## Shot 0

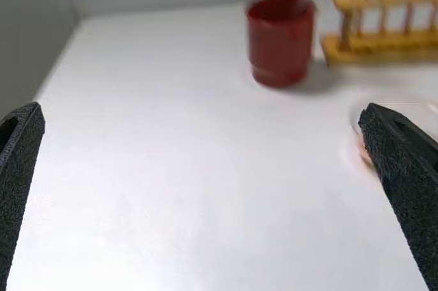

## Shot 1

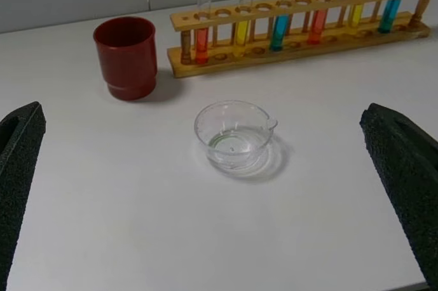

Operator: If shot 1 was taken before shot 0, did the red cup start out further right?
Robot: no
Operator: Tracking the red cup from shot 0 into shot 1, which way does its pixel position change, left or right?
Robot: left
